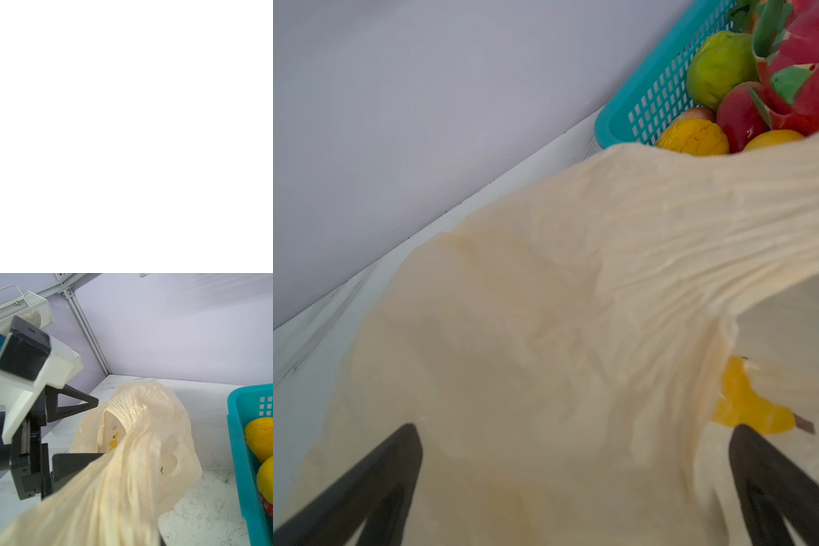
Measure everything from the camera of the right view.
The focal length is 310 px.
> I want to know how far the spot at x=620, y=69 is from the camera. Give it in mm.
420mm
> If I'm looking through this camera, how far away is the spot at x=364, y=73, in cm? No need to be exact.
32cm
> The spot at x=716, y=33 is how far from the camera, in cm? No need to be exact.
28cm
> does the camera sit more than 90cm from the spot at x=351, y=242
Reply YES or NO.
NO
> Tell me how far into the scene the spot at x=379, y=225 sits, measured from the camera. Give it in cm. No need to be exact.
43cm
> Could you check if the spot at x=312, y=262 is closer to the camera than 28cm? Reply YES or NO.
NO
